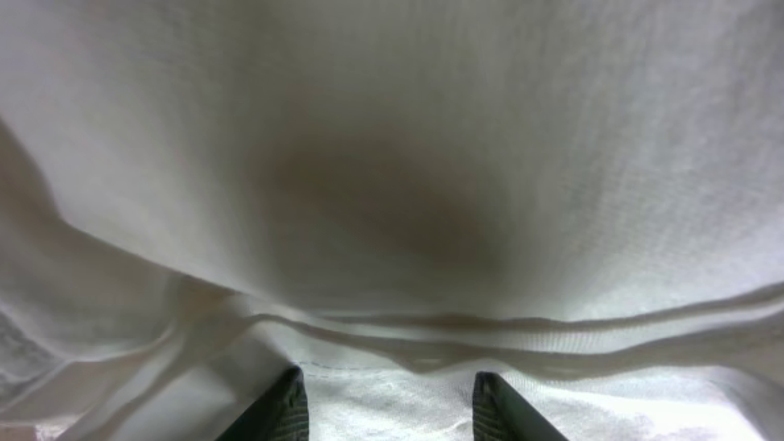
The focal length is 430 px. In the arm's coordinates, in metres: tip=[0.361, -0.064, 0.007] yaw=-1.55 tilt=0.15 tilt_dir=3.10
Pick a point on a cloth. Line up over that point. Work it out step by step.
Cloth: pixel (481, 184)
Going straight down, the gripper lands at: (391, 361)
Offset right in the picture ≈ 0.017 m
Offset up in the picture ≈ 0.045 m
Picture right, in the arm's axes = (cos(yaw), sin(yaw)) = (cos(-1.55), sin(-1.55)) = (0.021, -1.000)
Picture up, in the arm's axes = (-sin(yaw), cos(yaw)) = (1.000, 0.021)
Move = offset right · picture right + offset up · picture up = 0.017 · (0.021, -1.000) + 0.045 · (1.000, 0.021) = (0.045, -0.016) m
New position = tip + move = (0.361, -0.064) + (0.045, -0.016) = (0.406, -0.080) m
Distance to move = √(0.045² + (-0.016)²) = 0.048 m
Lined up to begin with (within 0.02 m)? 0.048 ≥ 0.02, so no
